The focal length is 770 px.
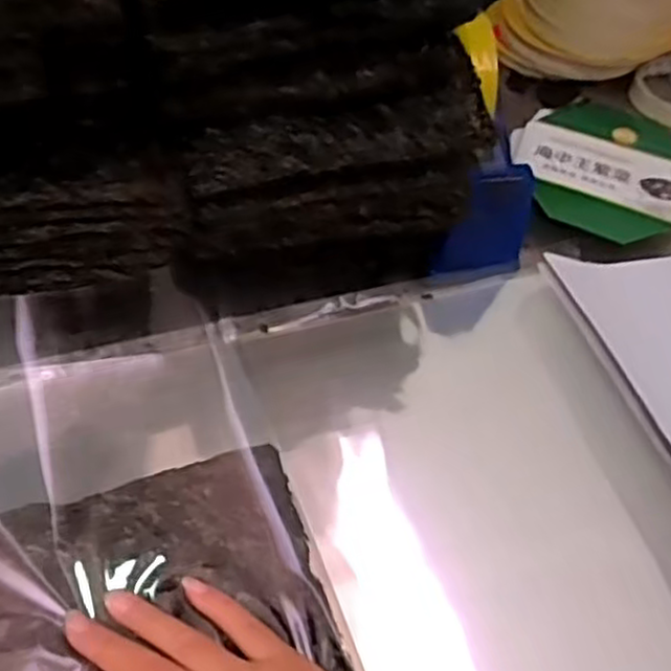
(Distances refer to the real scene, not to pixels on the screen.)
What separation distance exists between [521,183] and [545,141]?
5.65 inches

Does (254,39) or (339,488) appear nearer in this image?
(254,39)

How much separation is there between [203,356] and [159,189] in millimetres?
159

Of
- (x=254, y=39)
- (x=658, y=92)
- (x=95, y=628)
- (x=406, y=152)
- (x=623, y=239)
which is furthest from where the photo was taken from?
(x=658, y=92)

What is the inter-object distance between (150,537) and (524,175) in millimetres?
349

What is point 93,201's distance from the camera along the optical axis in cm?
43.4

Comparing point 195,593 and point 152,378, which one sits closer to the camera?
point 195,593

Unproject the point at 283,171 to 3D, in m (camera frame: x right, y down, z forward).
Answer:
(-0.032, -0.096, 0.453)

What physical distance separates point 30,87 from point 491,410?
41.8 cm

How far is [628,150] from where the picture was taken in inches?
26.14

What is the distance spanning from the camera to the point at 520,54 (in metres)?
0.76

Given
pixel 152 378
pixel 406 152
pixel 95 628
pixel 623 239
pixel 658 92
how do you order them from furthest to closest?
pixel 658 92 → pixel 623 239 → pixel 152 378 → pixel 406 152 → pixel 95 628

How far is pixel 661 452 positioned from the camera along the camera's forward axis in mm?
504

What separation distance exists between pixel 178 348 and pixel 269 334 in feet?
0.22

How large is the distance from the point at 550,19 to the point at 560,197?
0.18 meters

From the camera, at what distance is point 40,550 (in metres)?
0.36

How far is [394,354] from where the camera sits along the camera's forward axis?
69.2 cm

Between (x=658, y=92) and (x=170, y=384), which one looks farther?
(x=658, y=92)

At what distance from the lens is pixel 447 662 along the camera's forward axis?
618mm

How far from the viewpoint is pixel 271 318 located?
0.57 m

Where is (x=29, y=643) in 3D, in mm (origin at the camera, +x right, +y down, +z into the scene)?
(-141, 143, 336)

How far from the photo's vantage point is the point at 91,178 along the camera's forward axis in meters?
0.43

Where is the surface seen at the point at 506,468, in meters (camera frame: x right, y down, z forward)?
(0.129, 0.104, 0.628)
